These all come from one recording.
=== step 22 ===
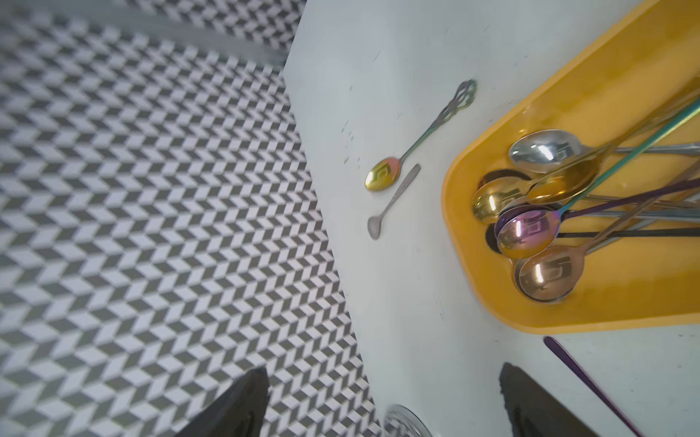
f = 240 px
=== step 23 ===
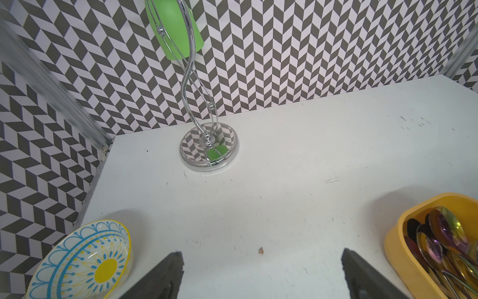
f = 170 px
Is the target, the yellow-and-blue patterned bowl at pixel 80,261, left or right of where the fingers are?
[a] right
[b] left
[b] left

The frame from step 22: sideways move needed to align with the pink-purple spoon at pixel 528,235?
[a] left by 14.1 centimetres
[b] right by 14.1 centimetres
[b] right by 14.1 centimetres

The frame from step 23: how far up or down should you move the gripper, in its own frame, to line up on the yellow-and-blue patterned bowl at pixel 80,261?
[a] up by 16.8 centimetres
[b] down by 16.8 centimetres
[b] down by 16.8 centimetres

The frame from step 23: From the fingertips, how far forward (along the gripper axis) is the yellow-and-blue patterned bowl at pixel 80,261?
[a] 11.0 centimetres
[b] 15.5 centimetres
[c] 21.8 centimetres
[a] 11.0 centimetres

